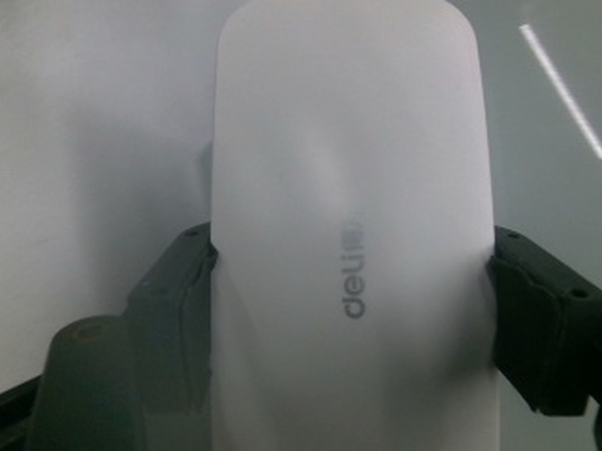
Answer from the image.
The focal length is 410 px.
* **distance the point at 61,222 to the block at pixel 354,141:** 9.4 cm
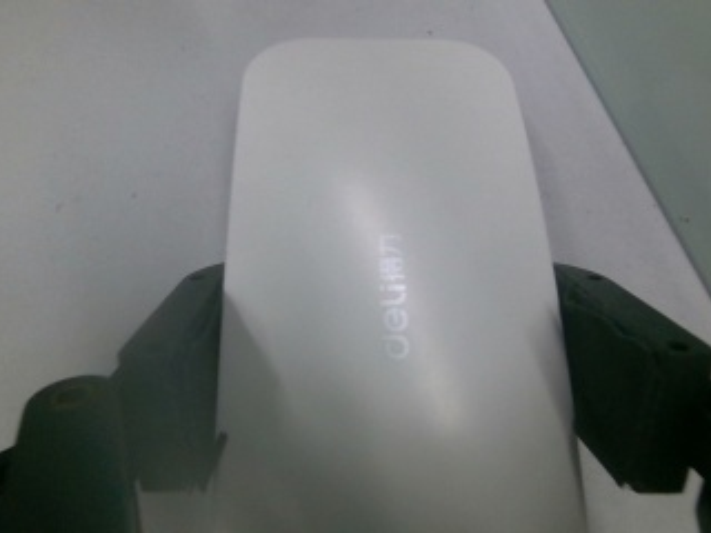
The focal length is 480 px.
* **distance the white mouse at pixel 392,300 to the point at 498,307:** 1.7 cm
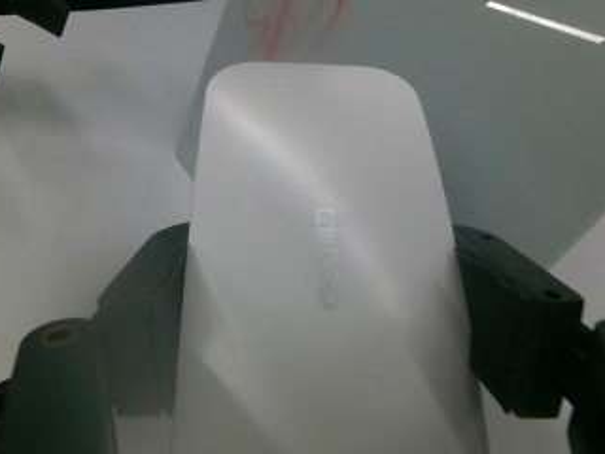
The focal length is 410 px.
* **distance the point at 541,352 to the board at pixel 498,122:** 9.1 cm
